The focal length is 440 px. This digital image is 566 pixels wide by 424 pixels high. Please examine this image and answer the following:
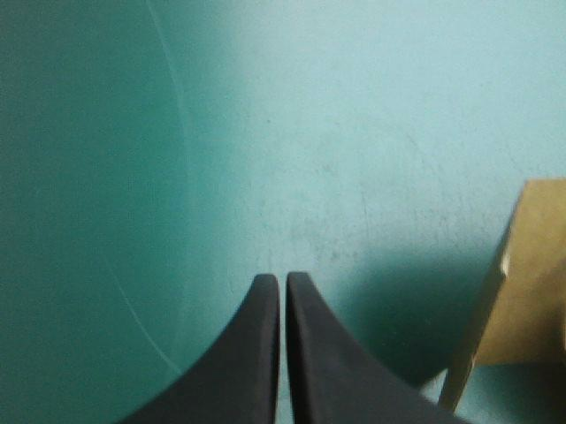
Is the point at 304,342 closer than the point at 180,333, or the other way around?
the point at 304,342

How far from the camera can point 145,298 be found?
0.347 m

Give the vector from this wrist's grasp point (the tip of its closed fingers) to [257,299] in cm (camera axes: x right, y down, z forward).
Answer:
(-0.7, -0.7, -2.1)

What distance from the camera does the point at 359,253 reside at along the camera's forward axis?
38.4cm

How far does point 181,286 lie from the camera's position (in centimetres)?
35.4

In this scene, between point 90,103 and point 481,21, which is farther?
point 481,21

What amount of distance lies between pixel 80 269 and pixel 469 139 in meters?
0.374

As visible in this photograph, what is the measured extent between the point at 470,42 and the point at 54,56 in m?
0.422

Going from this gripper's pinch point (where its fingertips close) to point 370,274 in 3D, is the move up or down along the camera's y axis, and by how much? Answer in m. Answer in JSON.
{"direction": "down", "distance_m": 0.041}

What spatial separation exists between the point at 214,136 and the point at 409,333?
0.242 metres

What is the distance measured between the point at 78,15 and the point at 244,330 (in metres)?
0.433

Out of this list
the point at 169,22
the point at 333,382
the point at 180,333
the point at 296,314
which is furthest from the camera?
the point at 169,22

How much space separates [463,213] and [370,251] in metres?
0.100

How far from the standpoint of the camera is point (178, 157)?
1.282 feet

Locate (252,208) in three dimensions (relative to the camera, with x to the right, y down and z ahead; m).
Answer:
(-0.024, 0.016, 0.384)

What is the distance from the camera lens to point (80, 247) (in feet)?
1.159

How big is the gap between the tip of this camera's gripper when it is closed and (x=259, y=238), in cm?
25.7

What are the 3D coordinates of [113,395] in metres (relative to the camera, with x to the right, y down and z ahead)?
(-0.121, 0.150, 0.322)

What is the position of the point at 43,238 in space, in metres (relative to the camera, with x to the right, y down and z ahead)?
(-0.188, 0.038, 0.352)

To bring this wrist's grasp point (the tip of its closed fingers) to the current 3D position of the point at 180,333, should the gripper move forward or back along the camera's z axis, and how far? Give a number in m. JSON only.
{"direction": "forward", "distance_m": 0.222}

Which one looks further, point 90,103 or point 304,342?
point 90,103

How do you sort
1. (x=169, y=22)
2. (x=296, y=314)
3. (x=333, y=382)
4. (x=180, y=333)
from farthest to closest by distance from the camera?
(x=169, y=22) > (x=180, y=333) > (x=296, y=314) > (x=333, y=382)

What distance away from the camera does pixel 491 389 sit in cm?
36.1

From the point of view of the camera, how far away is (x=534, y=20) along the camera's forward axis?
1.659 feet

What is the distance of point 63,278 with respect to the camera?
0.344 m

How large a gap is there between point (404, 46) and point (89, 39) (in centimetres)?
31.5

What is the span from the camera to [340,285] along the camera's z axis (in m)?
0.372
